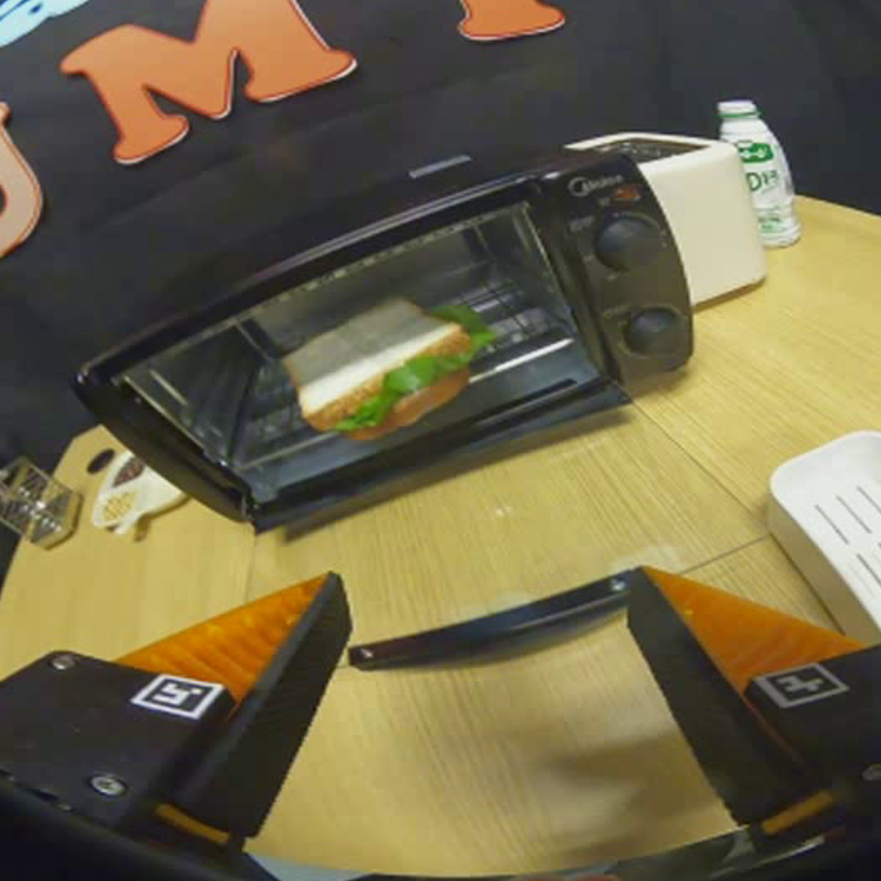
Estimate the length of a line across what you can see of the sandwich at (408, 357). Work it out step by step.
True span ~ 12.8 cm
Edge pixels: (302, 413), (479, 320)
Span in pixels = sqrt((479 - 302)**2 + (413 - 320)**2) = 200 px
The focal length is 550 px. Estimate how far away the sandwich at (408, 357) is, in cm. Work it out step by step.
Depth = focal length * true span / span in pixels = 550 * 12.8 / 200 = 35.2 cm
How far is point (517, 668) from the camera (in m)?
0.235
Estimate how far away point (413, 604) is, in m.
0.289
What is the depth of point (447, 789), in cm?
18.7
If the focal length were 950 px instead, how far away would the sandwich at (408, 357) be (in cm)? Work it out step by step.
Depth = focal length * true span / span in pixels = 950 * 12.8 / 200 = 60.8 cm
